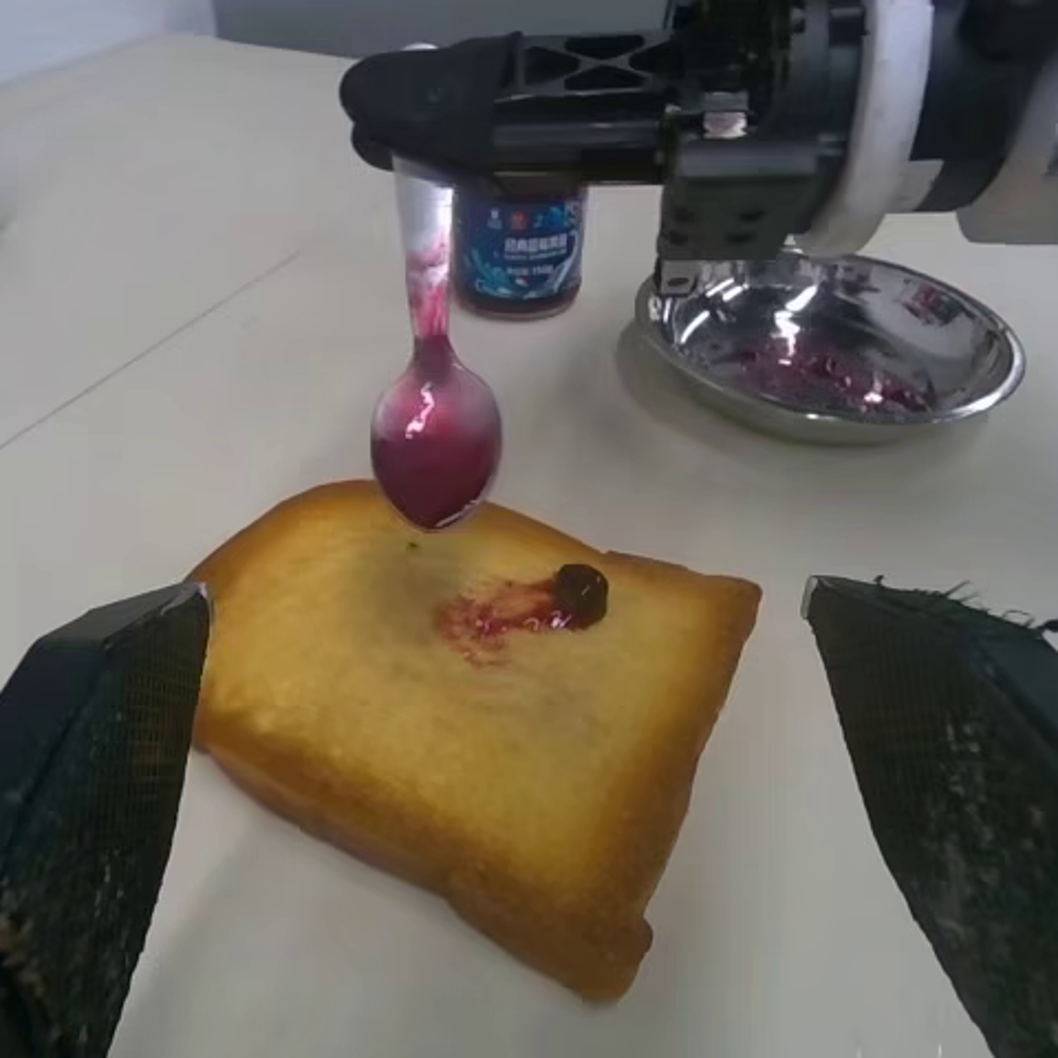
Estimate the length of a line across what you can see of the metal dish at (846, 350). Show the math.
Physical span ≈ 13.1 cm
Opposite edges: (642, 336), (1024, 363)
Apparent span = √((1024 − 642)² + (363 − 336)²) = 383 px
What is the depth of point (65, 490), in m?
0.294
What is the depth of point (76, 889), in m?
0.065
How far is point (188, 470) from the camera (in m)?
0.302
